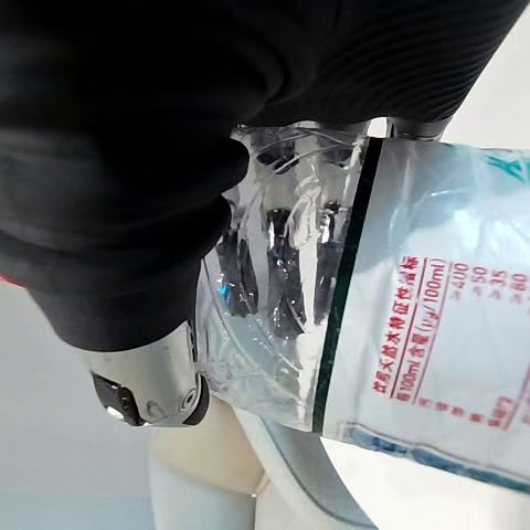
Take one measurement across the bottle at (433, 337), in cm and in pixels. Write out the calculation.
True size ≈ 7.5 cm
Edges: (417, 462), (458, 146)
Apparent size = √((458 - 417)² + (462 - 146)²) = 319 px
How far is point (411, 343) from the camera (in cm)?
7.3
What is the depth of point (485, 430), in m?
0.072
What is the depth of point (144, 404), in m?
0.084
